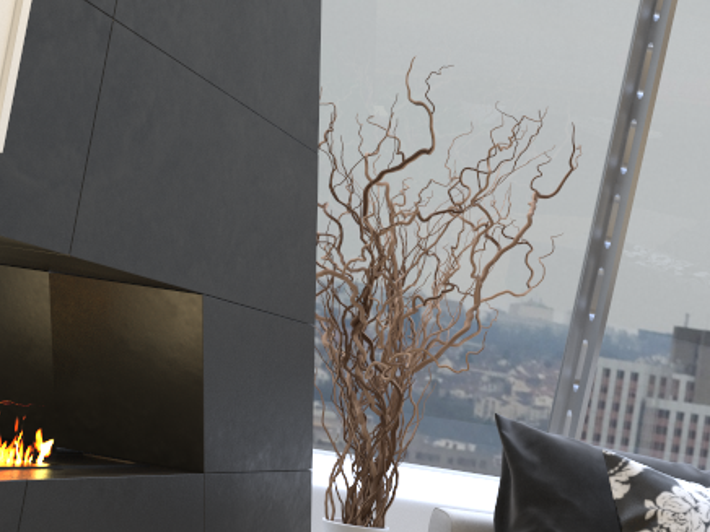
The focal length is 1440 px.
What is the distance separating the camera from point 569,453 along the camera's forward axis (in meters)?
4.18

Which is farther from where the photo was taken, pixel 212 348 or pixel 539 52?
pixel 539 52

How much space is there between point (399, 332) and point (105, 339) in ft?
5.37

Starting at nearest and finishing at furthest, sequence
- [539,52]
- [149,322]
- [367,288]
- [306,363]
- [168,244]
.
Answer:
[168,244] < [149,322] < [306,363] < [367,288] < [539,52]

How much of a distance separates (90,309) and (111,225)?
60cm

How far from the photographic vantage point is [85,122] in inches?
103

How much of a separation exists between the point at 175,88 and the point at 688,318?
11.0 feet

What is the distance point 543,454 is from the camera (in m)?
4.19

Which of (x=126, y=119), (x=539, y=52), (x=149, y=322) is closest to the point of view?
(x=126, y=119)

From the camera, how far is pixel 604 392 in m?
5.83

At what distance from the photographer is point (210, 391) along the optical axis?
3.33 m

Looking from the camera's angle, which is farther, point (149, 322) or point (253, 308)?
point (253, 308)

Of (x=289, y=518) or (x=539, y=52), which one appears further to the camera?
(x=539, y=52)

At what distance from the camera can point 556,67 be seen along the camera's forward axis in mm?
5553

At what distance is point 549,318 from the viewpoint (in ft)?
18.9

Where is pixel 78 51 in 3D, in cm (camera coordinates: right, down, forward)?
(-47, -37, 257)

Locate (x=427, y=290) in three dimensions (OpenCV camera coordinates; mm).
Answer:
(290, 97, 5746)

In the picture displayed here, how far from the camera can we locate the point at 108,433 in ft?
11.2

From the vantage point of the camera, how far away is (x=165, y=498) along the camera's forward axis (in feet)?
10.4

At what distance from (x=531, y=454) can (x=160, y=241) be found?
163 centimetres

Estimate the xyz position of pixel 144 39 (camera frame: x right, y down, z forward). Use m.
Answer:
(-0.40, -0.43, 2.79)

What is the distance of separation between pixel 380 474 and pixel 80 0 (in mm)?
2500

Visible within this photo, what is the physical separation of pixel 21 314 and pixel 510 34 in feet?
9.26
